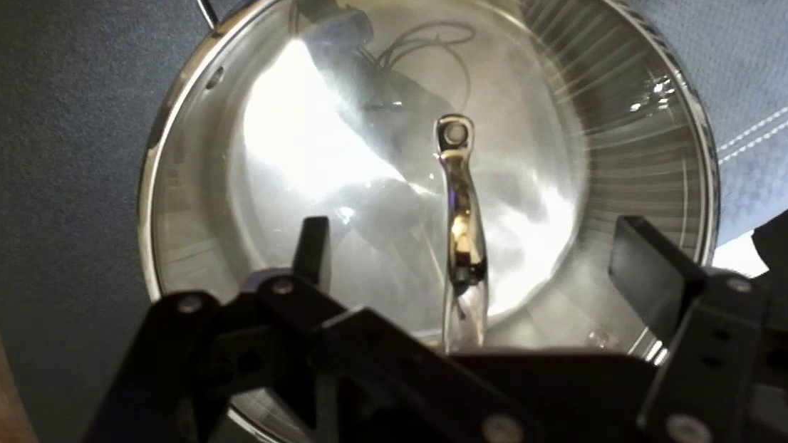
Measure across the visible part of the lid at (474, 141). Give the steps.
Physical size: about 23.6 cm
Edge pixels: (172, 91), (715, 181)
Size in pixels = sqrt((715 - 172)^2 + (181 - 91)^2) = 550 px
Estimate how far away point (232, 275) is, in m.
0.301
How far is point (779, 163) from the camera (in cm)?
33.9
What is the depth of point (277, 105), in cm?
29.8
